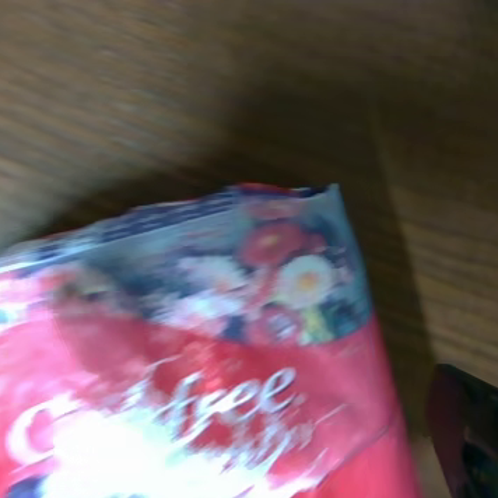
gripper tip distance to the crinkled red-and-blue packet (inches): 1.0
